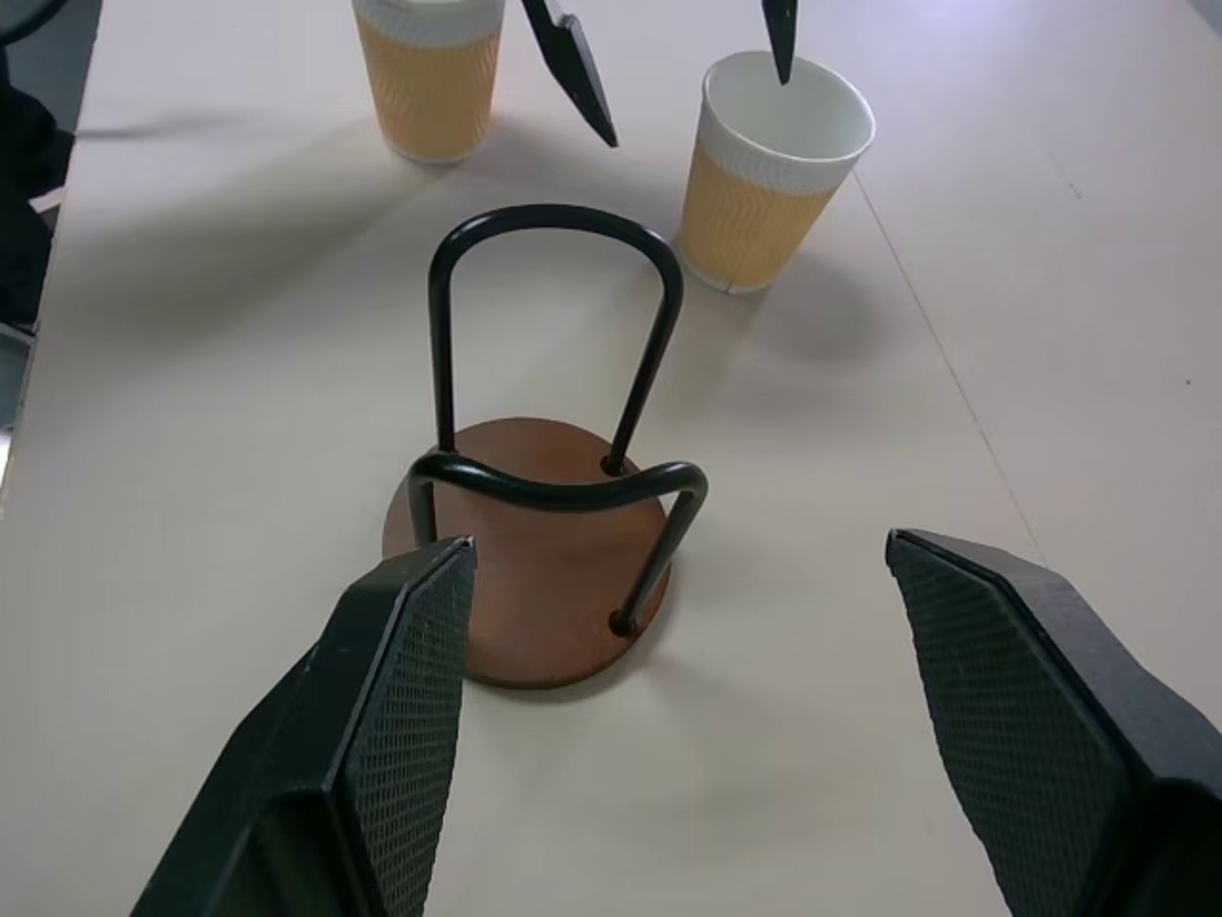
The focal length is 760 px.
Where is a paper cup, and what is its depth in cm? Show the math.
Position in the image: (766, 214)
Edge pixels: (699, 128), (820, 212)
Size in the image = sqrt((820 - 699)**2 + (212 - 128)**2) = 147 px
Real size ~ 6.4 cm
Distance from the camera = focal length * real size / size in the image = 760 * 6.4 / 147 = 33.1 cm
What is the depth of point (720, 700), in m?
0.27
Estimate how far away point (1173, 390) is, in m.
0.40
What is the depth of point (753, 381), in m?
0.34
